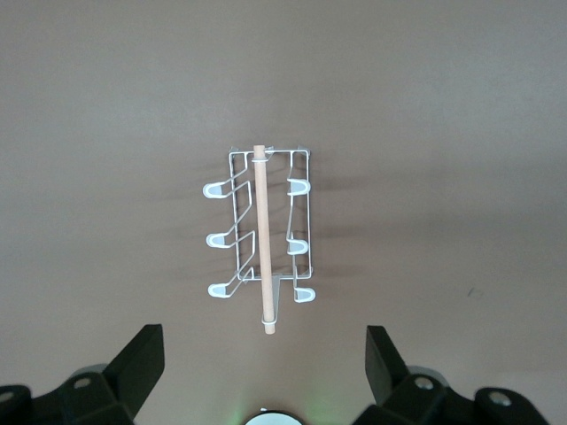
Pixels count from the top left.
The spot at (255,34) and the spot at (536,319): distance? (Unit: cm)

71.8 centimetres.

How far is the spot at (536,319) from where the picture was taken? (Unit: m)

0.642 metres.

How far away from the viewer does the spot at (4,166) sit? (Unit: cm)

59.7 centimetres.

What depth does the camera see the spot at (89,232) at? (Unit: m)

0.622 metres.

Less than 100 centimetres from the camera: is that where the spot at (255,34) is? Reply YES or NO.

YES.

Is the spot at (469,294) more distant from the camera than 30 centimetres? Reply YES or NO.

YES.

